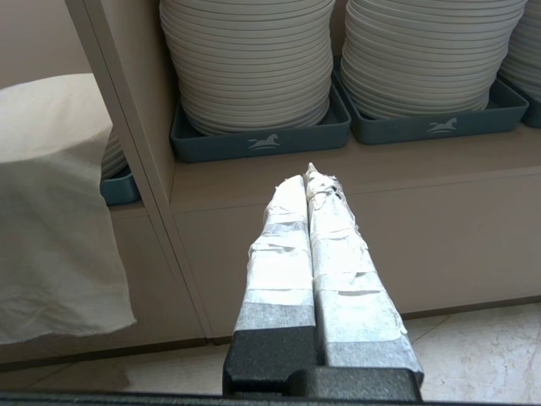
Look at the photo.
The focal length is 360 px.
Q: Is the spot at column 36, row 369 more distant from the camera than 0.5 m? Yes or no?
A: Yes.
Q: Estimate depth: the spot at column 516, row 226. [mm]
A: 578 mm.
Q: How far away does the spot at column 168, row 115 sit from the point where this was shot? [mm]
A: 531 mm.
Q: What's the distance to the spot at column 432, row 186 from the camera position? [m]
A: 0.499 m.
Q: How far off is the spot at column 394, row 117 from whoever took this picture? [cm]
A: 52.0 cm.
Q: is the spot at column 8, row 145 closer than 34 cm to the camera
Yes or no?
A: No.
